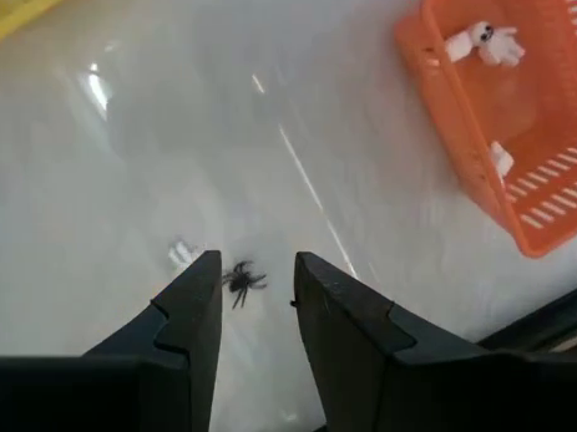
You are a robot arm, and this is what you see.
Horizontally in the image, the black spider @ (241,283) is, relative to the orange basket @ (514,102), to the left.
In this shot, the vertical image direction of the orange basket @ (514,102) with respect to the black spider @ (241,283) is up.
